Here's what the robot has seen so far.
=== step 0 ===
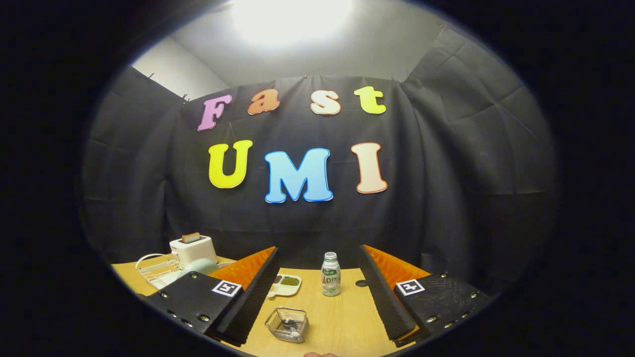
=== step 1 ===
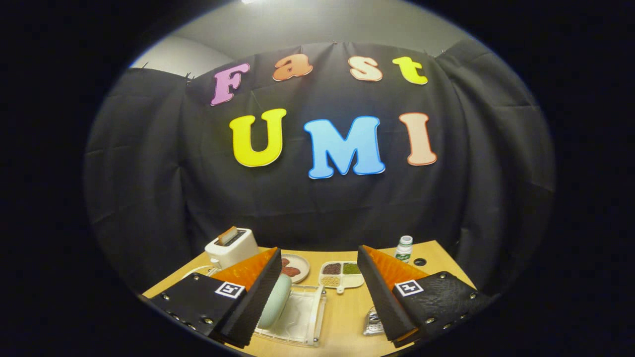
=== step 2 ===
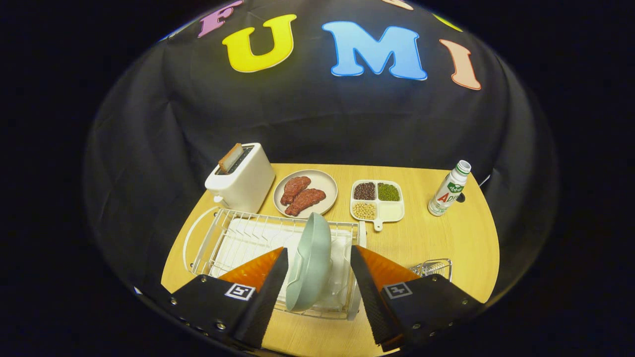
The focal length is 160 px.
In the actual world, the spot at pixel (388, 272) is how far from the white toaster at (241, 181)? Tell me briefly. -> 41.6 centimetres
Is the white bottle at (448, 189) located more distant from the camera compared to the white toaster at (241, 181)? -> no
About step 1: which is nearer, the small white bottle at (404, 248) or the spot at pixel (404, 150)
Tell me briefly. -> The nearer one is the small white bottle at (404, 248).
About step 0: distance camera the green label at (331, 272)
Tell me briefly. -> Depth: 40.9 centimetres.
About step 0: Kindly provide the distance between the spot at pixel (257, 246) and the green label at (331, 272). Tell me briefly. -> I get 51.6 centimetres.
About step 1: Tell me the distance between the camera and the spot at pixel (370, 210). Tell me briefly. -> It's 72.9 centimetres away.
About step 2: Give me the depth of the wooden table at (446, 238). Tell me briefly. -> 31.9 centimetres, roughly.
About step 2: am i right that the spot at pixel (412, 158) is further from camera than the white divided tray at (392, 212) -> yes
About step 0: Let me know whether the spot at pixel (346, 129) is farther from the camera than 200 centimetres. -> no
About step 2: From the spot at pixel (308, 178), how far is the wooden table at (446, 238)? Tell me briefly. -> About 48.7 centimetres apart.
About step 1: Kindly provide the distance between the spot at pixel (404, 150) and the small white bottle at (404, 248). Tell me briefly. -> approx 50.5 centimetres
